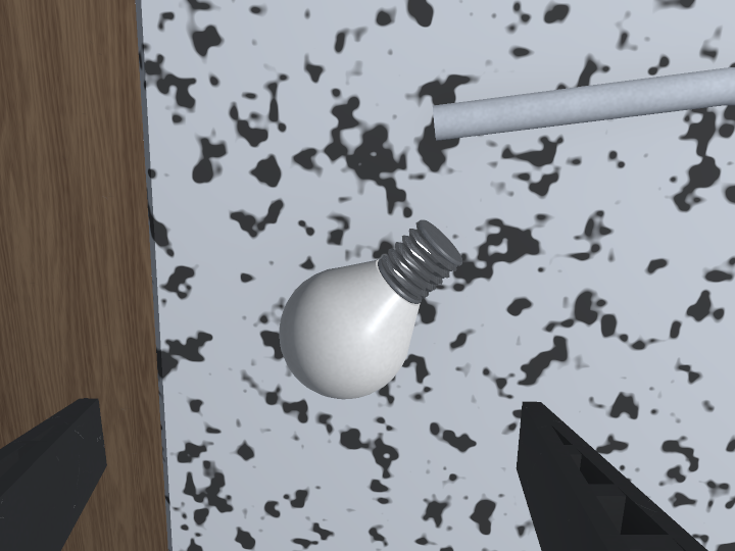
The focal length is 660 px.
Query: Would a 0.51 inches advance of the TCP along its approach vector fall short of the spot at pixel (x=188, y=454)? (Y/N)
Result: Y
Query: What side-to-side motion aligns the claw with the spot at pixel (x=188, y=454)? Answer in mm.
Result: left: 34 millimetres
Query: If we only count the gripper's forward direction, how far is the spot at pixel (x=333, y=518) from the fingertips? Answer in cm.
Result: 2.9 centimetres
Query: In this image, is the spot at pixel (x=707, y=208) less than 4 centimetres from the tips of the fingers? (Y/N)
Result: N
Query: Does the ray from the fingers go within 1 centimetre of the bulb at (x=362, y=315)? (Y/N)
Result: N
